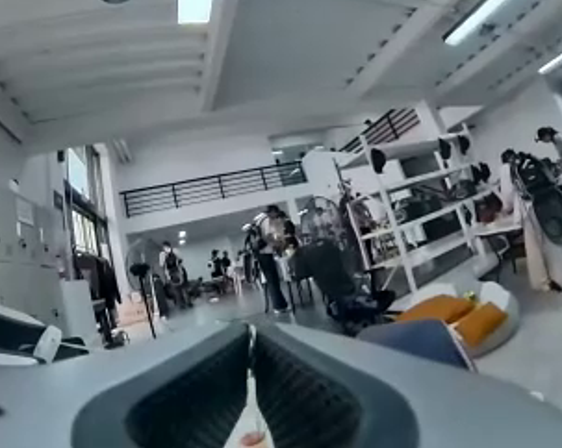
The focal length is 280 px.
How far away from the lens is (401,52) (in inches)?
100.41

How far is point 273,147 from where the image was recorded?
188.49 inches

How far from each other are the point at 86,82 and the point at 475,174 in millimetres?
4507

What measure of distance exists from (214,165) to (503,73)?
489.4cm

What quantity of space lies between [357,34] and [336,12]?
1.518 ft

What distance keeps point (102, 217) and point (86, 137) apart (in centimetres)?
202.9

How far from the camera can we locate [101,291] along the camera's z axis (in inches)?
128.82

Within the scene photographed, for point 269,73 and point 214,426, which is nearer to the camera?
point 214,426

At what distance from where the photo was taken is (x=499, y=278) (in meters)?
2.76

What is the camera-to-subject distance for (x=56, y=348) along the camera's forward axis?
238mm

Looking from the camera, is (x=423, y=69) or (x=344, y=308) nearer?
(x=344, y=308)

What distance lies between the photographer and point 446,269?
11.703 feet

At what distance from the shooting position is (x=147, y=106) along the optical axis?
2.45 m

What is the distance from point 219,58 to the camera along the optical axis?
193.6 cm

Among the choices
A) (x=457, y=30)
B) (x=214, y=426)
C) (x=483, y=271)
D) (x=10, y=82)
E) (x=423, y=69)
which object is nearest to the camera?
(x=214, y=426)

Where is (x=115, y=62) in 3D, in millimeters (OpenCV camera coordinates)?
(-1342, -1304, 1807)

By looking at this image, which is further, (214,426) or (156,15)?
(156,15)

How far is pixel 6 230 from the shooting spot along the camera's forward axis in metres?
1.14

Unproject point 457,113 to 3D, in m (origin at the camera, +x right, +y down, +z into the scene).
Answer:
(3.076, -1.801, 4.209)

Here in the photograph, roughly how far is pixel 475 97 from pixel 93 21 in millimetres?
5158

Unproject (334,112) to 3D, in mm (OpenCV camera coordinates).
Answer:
(703, -1405, 3346)

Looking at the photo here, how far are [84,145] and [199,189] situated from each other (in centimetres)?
213.4

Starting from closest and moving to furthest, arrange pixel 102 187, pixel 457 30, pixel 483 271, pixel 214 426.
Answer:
pixel 214 426, pixel 457 30, pixel 483 271, pixel 102 187
